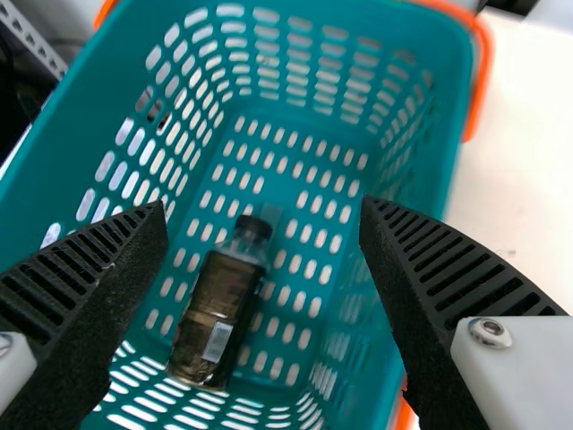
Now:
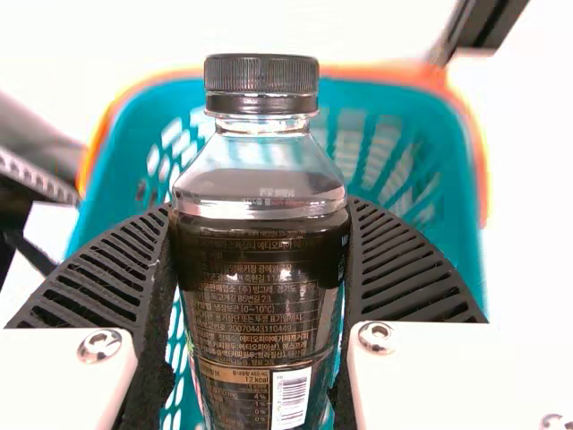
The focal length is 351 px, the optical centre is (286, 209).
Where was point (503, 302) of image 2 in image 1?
hidden
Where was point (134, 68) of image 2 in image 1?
out of view
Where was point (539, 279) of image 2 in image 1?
[489, 229]
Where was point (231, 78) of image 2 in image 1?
moved
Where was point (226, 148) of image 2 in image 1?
moved
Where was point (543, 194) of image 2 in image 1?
[515, 159]
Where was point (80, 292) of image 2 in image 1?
on the gripper
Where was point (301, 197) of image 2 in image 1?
moved
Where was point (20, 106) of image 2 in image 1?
out of view
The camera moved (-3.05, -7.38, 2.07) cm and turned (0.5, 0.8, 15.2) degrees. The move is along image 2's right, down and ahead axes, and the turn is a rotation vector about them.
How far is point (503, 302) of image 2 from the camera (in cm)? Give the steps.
In image 1: hidden, so can't triangulate
Depth ≈ 24.5 cm
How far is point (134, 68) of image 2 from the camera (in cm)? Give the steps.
In image 1: out of view, so can't triangulate
Depth ≈ 41.9 cm
